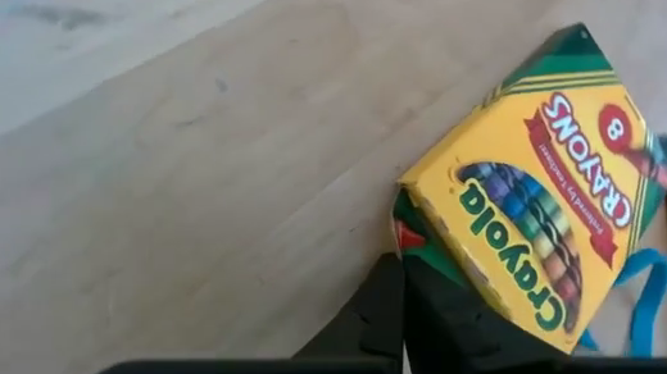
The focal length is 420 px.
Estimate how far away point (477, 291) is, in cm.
10.5
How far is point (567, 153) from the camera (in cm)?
12.2
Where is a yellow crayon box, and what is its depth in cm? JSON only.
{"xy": [529, 186], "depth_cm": 11.4}
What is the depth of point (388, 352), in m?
0.059
